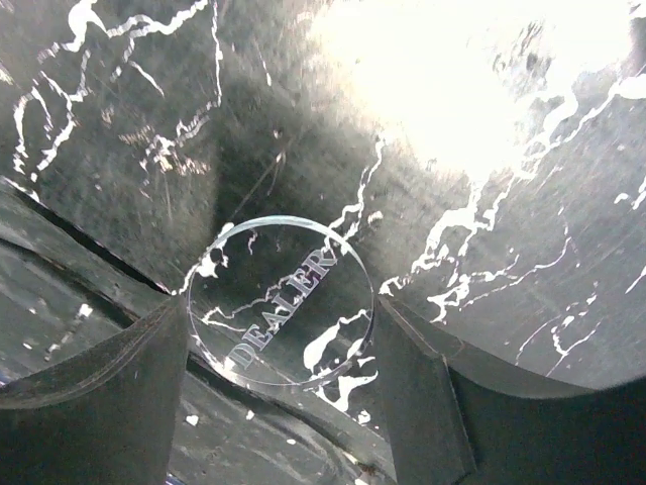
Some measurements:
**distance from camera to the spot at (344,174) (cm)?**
Around 18.4 cm

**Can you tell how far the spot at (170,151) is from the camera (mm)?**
Around 178 mm

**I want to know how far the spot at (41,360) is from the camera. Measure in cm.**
Around 20.8 cm

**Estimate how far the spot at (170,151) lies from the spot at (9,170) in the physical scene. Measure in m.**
Around 0.071 m

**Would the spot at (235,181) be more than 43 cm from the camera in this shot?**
No

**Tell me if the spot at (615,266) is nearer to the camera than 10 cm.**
No

